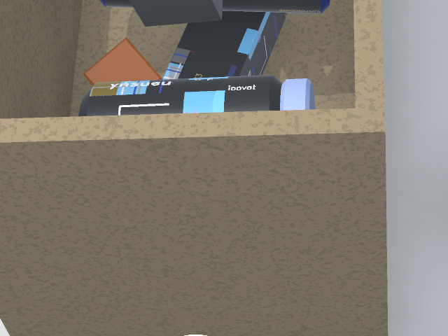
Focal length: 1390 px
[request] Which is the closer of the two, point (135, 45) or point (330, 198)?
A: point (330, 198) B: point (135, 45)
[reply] A: point (330, 198)
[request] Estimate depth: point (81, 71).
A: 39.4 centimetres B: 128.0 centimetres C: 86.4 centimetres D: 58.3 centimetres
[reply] C: 86.4 centimetres
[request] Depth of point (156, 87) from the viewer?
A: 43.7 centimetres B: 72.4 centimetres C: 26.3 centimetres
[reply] B: 72.4 centimetres
